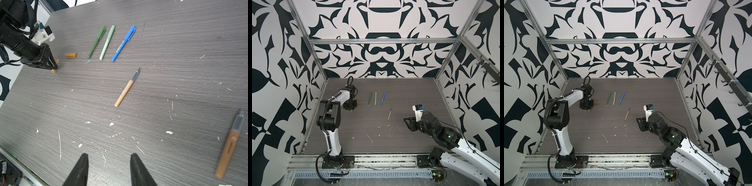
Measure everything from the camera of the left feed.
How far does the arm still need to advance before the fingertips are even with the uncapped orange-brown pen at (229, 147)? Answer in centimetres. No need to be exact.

8 cm.

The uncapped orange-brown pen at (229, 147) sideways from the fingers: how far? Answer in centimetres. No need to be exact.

Right by 21 cm.

